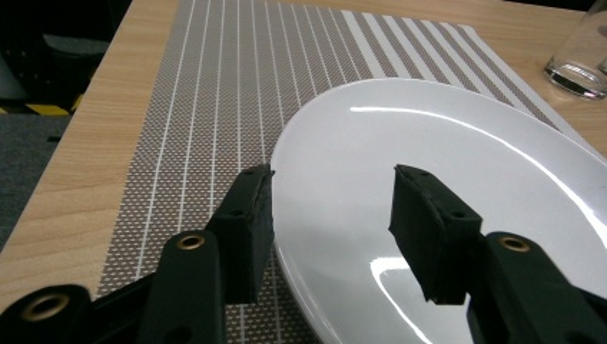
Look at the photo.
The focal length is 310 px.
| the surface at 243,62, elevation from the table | 0.0 inches. |
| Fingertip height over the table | 1.4 inches. |
